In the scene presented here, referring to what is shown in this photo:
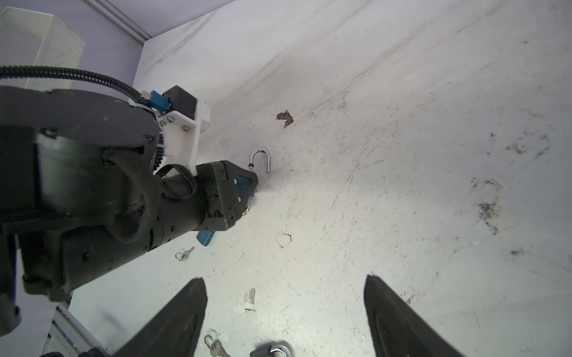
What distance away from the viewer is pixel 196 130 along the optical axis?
0.22 metres

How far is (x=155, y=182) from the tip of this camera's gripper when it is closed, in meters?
0.09

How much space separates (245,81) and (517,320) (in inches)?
17.01

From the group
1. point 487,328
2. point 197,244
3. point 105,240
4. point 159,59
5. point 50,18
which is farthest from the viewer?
point 159,59

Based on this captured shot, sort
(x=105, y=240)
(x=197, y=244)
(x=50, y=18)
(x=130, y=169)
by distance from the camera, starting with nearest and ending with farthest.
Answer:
(x=130, y=169) → (x=105, y=240) → (x=197, y=244) → (x=50, y=18)

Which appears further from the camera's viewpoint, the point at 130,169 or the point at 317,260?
the point at 317,260

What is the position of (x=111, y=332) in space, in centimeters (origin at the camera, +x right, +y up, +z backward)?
(-33.3, -29.3, -39.2)

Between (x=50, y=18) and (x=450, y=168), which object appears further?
(x=50, y=18)

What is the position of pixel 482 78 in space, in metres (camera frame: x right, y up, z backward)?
(0.211, 0.093, -0.211)

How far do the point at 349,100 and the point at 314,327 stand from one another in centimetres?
26.9

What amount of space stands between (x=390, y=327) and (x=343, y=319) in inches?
7.08

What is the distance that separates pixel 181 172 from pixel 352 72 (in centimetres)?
25.0

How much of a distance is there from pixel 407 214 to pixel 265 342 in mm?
227

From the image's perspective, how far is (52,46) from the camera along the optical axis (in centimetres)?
37.1

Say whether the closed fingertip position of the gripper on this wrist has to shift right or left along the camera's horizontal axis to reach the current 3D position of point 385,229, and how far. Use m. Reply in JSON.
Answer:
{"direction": "right", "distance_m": 0.115}

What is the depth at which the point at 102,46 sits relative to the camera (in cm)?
55.3

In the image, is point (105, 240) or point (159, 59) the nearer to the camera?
point (105, 240)

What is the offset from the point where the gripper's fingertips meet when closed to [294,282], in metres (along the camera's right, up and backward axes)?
(0.016, -0.080, -0.159)

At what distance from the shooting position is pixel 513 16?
0.21 m

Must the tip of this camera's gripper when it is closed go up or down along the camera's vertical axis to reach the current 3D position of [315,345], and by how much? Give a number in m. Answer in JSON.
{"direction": "down", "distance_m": 0.133}

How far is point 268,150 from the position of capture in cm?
31.5

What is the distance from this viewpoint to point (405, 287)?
7.98 inches

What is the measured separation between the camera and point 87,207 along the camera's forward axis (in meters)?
0.11

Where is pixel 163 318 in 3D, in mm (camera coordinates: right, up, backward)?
(-41, -47, -69)

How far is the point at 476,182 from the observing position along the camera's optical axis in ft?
0.64

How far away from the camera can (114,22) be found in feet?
1.88

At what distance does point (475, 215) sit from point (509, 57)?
0.16 m
